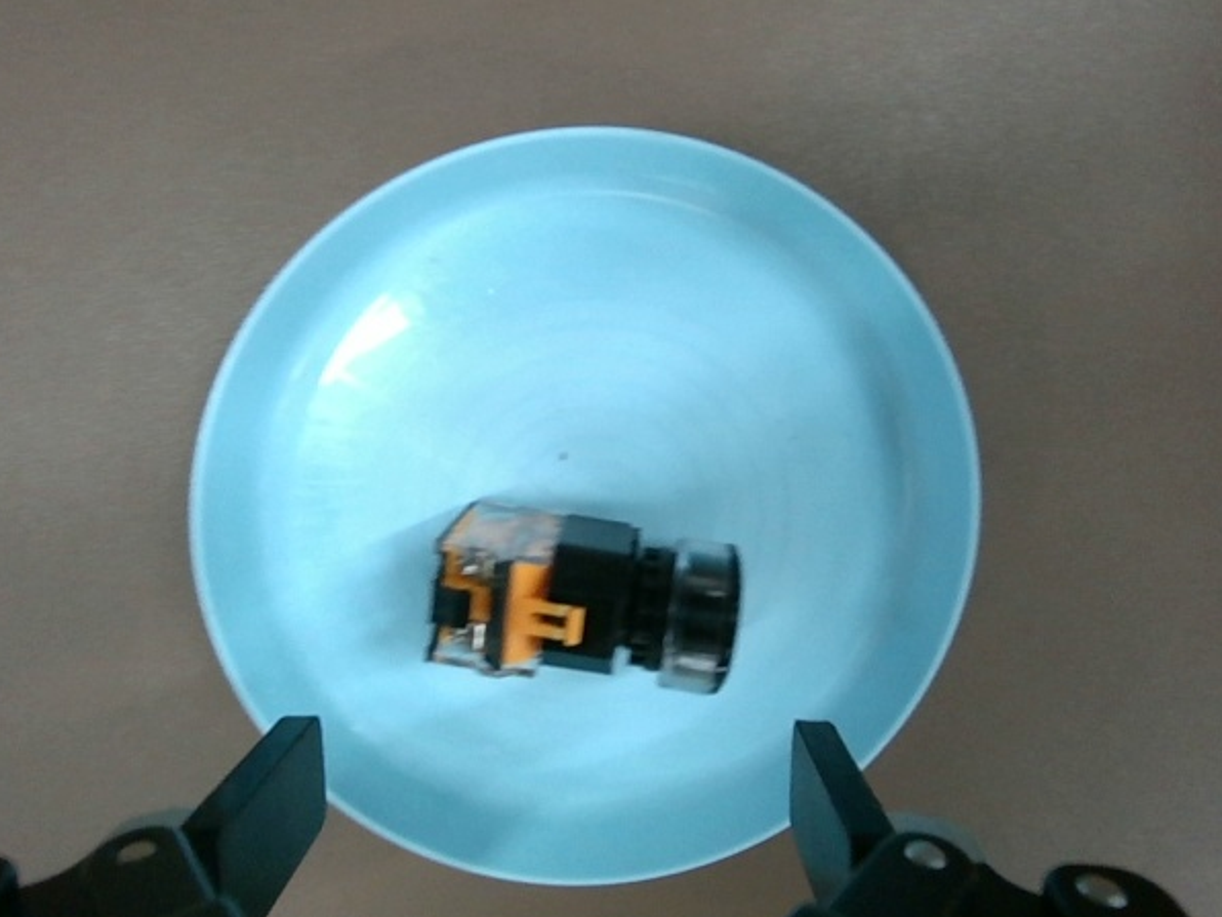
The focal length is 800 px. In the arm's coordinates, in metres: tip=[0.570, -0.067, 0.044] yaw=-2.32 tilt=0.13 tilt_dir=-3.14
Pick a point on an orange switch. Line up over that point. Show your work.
Orange switch: at (583, 602)
Going straight down, the gripper lands at: (551, 670)
Error right in the picture ≈ 0.007 m
Error up in the picture ≈ 0.029 m
Picture right, in the arm's axes = (cos(yaw), sin(yaw)) = (cos(-2.32), sin(-2.32)) = (-0.681, -0.732)
Picture up, in the arm's axes = (-sin(yaw), cos(yaw)) = (0.732, -0.681)
Move = error right × picture right + error up × picture up = 0.007 × (-0.681, -0.732) + 0.029 × (0.732, -0.681) = (0.016, -0.025) m
Goal = tip + move = (0.570, -0.067) + (0.016, -0.025) = (0.586, -0.092) m
Length of the move = √(0.016² + (-0.025)²) = 0.030 m
Lined up before moving (within 0.02 m)? 0.030 ≥ 0.02, so no
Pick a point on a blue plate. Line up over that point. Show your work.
Blue plate: at (357, 312)
Going straight down, the gripper lands at: (551, 670)
Error right in the picture ≈ -0.041 m
Error up in the picture ≈ 0.093 m
Picture right, in the arm's axes = (cos(yaw), sin(yaw)) = (cos(-2.32), sin(-2.32)) = (-0.681, -0.732)
Picture up, in the arm's axes = (-sin(yaw), cos(yaw)) = (0.732, -0.681)
Move = error right × picture right + error up × picture up = -0.041 × (-0.681, -0.732) + 0.093 × (0.732, -0.681) = (0.096, -0.033) m
Goal = tip + move = (0.570, -0.067) + (0.096, -0.033) = (0.666, -0.100) m
Length of the move = √(0.096² + (-0.033)²) = 0.102 m
Lined up before moving (within 0.02 m)? 0.102 ≥ 0.02, so no
